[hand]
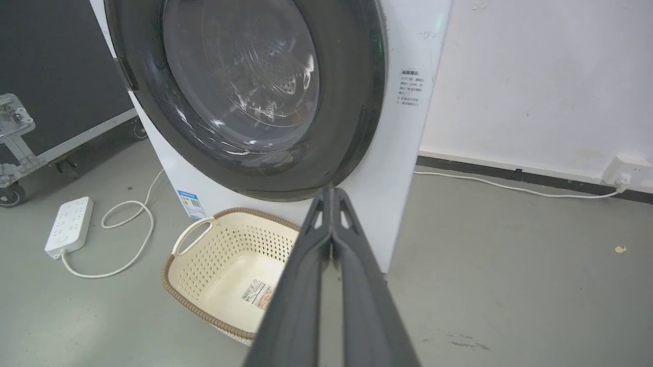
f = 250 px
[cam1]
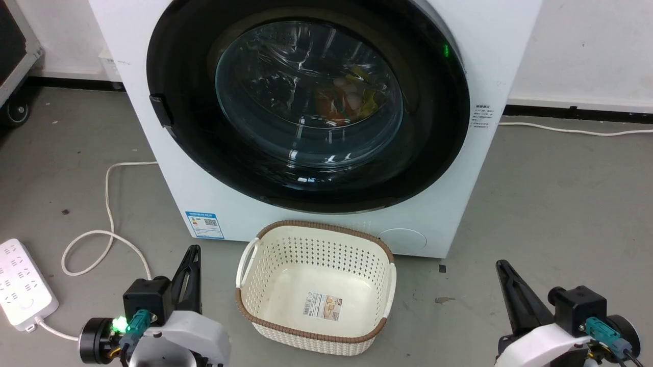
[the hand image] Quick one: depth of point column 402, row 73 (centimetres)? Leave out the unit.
33.2
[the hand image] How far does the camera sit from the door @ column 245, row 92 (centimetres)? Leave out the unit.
48.2
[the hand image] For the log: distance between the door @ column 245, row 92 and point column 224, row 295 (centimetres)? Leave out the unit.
47.1
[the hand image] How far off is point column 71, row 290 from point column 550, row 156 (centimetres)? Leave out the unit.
148.3
